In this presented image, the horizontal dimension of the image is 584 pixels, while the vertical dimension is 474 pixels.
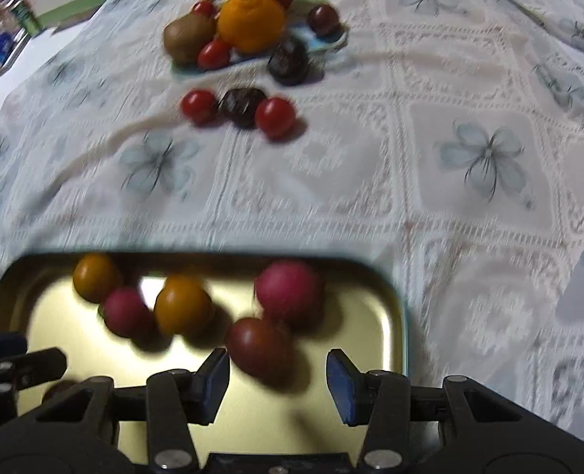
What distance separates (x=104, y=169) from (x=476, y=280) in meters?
0.306

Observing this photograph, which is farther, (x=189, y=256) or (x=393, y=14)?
(x=393, y=14)

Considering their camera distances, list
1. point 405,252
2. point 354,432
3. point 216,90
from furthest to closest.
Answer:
point 216,90 → point 405,252 → point 354,432

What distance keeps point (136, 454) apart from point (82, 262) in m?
0.136

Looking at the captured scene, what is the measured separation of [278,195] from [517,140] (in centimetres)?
19.9

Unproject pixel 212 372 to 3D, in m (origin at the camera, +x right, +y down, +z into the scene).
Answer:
(-0.025, 0.043, 0.105)

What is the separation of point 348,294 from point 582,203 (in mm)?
215

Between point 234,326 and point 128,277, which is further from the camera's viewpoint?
point 128,277

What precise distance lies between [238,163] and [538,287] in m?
0.242

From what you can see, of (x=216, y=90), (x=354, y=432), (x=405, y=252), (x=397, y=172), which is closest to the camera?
(x=354, y=432)

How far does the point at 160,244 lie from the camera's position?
253mm

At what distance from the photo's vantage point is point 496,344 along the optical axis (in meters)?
0.190

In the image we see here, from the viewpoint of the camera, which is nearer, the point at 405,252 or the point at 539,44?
the point at 405,252

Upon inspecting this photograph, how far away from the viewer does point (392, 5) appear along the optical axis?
344mm

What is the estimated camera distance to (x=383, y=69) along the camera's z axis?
297mm

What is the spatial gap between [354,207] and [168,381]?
182 mm

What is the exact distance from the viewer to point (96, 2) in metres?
0.673

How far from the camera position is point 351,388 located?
0.308ft

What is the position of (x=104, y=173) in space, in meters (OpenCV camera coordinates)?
(-0.161, -0.058, 0.277)

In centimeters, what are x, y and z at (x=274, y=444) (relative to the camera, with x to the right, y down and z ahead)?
(-1.0, 12.2, 18.6)

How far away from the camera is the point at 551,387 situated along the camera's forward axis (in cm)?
12.8

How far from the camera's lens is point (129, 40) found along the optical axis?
0.393m

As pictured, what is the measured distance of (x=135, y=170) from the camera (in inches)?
10.96
